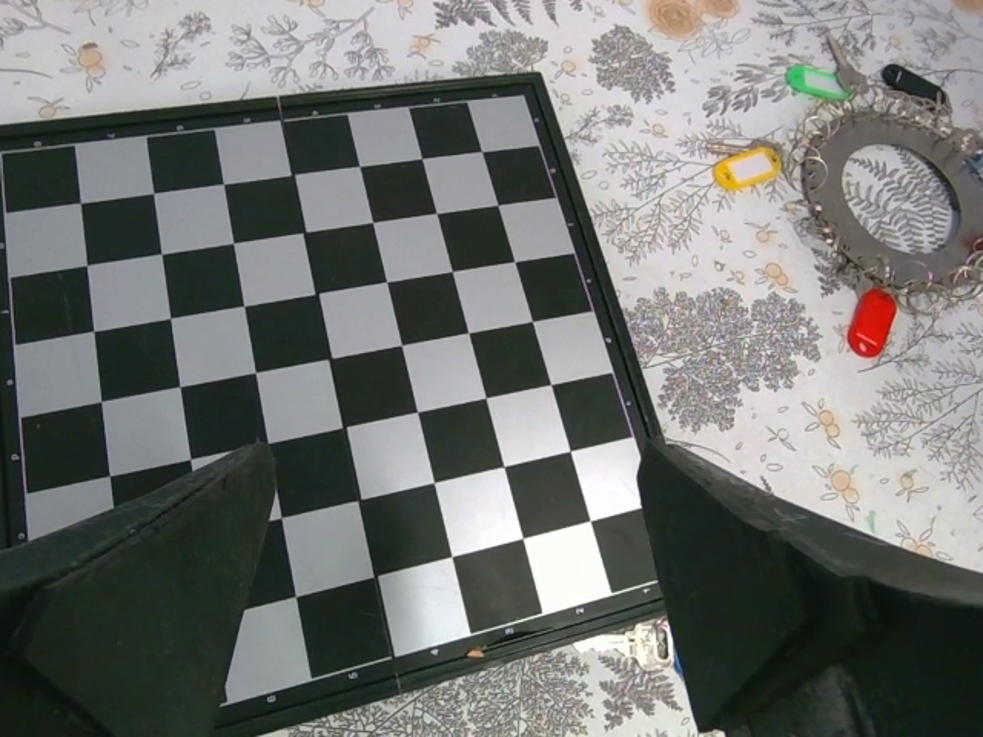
Ignoring horizontal offset, is the chessboard @ column 294, row 272 down or up from the floral cloth @ column 936, row 444 in the frame? Answer: Up
Judging by the image, which way, down or up, should the red key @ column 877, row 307 go to reach the floral cloth @ column 936, row 444? Answer: Down
In the camera view, which way is the chessboard @ column 294, row 272 from the red key: left or right? Answer: Left
